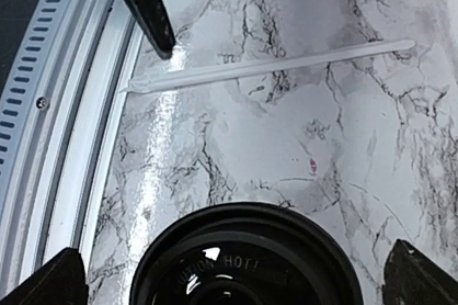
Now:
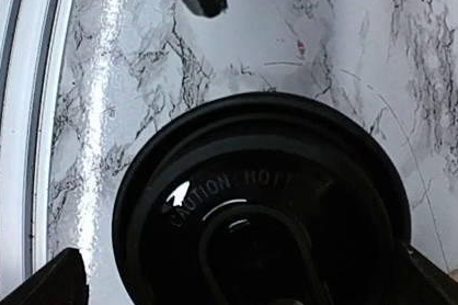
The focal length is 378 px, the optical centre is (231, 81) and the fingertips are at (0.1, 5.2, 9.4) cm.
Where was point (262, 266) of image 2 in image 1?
out of view
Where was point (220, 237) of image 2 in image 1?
[205, 302]
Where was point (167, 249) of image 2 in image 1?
out of view
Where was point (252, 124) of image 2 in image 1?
[240, 224]
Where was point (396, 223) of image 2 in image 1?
out of view
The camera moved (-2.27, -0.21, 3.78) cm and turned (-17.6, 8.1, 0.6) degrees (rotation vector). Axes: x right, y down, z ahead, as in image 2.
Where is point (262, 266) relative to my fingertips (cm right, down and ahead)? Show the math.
Same point in image 1: out of view, so can't triangulate
Depth ≈ 8.8 cm
Right of the camera ≈ 0.8 cm
Down from the camera ≈ 4.7 cm
Offset = (right, down, depth) - fingertips = (0.8, 4.7, 8.8) - (0.1, 5.2, 9.4) = (0.7, -0.5, -0.6) cm
Between the fingers? yes
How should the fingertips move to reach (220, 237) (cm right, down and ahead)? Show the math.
Same point in image 1: (205, 302)
Lens distortion: too large to triangulate
Depth ≈ 8.7 cm
Right of the camera ≈ -0.3 cm
Down from the camera ≈ 3.8 cm
Offset = (right, down, depth) - fingertips = (-0.3, 3.8, 8.7) - (0.1, 5.2, 9.4) = (-0.4, -1.4, -0.7) cm
Between the fingers? maybe
